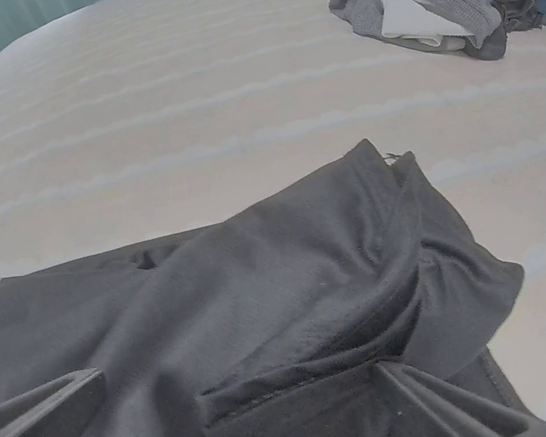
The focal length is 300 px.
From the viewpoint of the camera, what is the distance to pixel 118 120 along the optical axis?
273 mm

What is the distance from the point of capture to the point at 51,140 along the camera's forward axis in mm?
274

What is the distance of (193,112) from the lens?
26.0 cm

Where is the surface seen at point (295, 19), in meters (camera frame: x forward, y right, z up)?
(0.376, 0.039, 0.279)

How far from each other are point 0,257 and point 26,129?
22.0 cm

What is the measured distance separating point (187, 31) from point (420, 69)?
1.118ft

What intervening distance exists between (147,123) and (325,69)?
0.597 ft

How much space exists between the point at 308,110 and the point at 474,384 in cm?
21.8

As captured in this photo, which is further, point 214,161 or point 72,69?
point 72,69

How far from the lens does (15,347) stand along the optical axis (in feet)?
0.400

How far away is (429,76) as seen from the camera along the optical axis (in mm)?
259

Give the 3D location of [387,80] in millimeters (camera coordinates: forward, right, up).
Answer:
(258, 109, 126)

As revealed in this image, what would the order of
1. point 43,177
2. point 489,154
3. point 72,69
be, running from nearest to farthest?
point 489,154
point 43,177
point 72,69

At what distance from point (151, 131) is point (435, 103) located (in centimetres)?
25.2

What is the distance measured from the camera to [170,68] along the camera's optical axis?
1.073ft

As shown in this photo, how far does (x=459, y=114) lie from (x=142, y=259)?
0.857ft

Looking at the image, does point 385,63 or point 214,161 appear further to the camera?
point 385,63

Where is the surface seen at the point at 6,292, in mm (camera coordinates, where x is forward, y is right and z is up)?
(147, -175, -50)

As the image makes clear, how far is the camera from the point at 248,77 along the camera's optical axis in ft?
0.936

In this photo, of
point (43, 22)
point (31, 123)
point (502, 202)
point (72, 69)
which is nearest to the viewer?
point (502, 202)

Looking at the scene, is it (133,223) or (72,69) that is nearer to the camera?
(133,223)

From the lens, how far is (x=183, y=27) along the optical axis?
16.71 inches

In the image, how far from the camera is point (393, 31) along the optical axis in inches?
11.22
